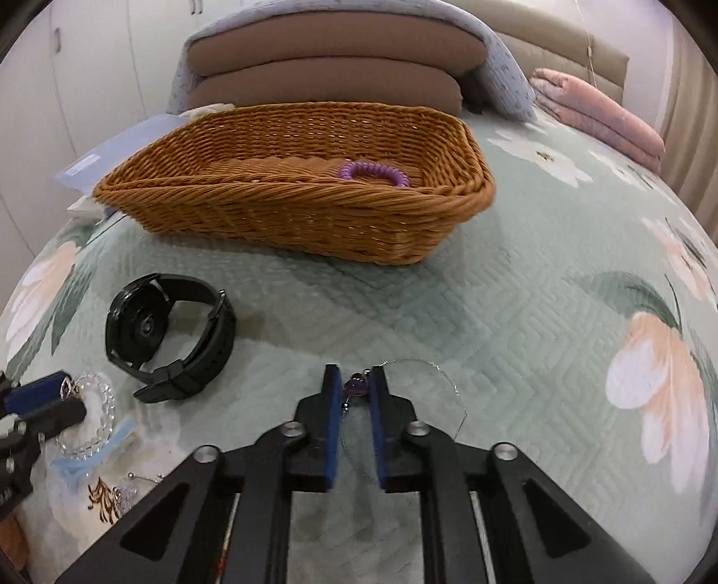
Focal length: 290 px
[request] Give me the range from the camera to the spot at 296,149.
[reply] 25.8 centimetres
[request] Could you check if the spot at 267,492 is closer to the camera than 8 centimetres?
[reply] yes
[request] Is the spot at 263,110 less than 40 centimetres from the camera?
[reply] yes
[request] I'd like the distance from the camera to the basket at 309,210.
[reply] 12.9 centimetres
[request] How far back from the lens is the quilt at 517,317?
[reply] 14.7 centimetres
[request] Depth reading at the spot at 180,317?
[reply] 14.5 centimetres
